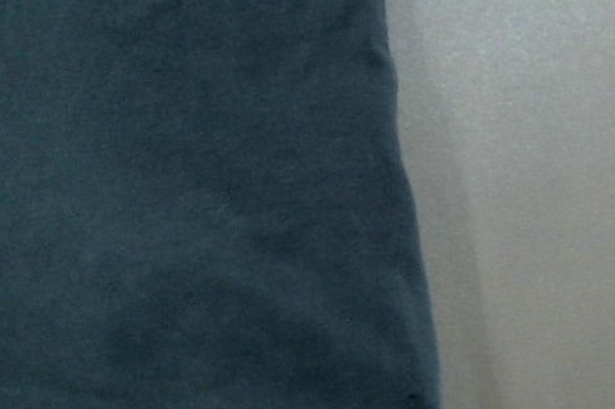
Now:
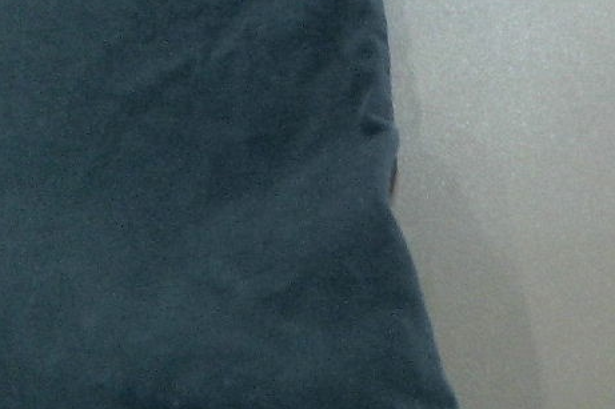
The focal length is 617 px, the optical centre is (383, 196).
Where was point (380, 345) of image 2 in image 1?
[369, 273]
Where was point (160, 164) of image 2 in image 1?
[151, 96]
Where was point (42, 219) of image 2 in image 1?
[34, 151]
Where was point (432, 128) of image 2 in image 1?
[428, 57]
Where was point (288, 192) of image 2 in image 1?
[279, 122]
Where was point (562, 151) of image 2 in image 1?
[562, 78]
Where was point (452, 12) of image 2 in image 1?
out of view
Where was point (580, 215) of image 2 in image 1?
[579, 144]
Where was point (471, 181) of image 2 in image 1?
[467, 111]
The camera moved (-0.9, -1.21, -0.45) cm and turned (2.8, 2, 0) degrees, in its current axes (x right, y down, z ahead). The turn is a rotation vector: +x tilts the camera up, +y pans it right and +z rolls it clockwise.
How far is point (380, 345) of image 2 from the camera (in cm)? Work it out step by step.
In image 1: (369, 273)
Lens distortion: small
Without the rotation = (369, 273) rotated by (-2.8, -2, 0) degrees = (347, 304)
Shift in y = 304 − 345 = -41 px
Pixels from centre = 304 − 196 = 108 px
Depth = (focal length × move down − pixels from centre × move ahead) ÷ shift = (617 × (-1.21) − 108 × (-0.45)) ÷ (-41) = (-746.57 − (-48.6)) ÷ (-41) = -697.97 ÷ (-41) = 17.0 cm
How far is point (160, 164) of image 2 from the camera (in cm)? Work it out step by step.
In image 1: (151, 96)
Lens distortion: small
Without the rotation = (151, 96) rotated by (-2.8, -2, 0) degrees = (128, 126)
Shift in y = 126 − 164 = -38 px
Pixels from centre = 126 − 196 = -70 px
Depth = (focal length × move down − pixels from centre × move ahead) ÷ shift = (617 × (-1.21) − (-70) × (-0.45)) ÷ (-38) = (-746.57 − 31.5) ÷ (-38) = -778.07 ÷ (-38) = 20.5 cm
